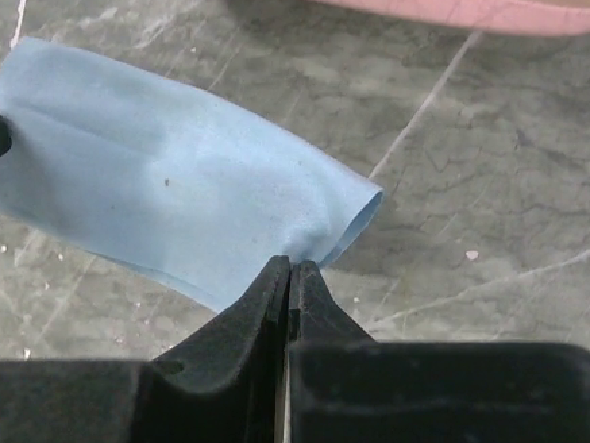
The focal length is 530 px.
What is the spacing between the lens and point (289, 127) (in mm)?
213

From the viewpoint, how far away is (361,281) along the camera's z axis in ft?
0.689

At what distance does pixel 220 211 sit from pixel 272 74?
71mm

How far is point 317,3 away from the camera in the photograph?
8.17 inches

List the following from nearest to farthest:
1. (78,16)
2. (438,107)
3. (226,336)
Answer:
(226,336), (438,107), (78,16)

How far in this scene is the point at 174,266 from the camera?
0.593 feet

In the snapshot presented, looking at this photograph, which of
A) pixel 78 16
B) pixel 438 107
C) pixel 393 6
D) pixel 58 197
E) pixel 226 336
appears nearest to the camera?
pixel 226 336

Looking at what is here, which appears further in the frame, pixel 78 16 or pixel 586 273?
pixel 78 16

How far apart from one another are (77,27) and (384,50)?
13.2 centimetres

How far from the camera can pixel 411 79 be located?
202 millimetres

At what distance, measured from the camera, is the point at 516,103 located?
0.638 ft

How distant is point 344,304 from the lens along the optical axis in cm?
21.1

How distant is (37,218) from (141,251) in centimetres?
3.7

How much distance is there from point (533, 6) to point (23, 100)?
159mm

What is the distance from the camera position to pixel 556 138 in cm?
19.2

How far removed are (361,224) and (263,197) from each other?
31mm

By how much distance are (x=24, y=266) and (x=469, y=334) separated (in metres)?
0.192

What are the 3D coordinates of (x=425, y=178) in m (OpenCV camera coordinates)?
(0.051, -0.016, 0.203)

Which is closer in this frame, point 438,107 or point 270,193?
point 270,193

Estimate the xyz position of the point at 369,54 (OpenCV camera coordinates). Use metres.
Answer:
(0.029, -0.065, 0.205)

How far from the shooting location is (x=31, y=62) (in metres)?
0.176

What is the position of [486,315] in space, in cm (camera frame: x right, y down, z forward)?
(7.3, 3.6, 20.1)

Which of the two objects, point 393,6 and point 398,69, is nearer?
point 393,6
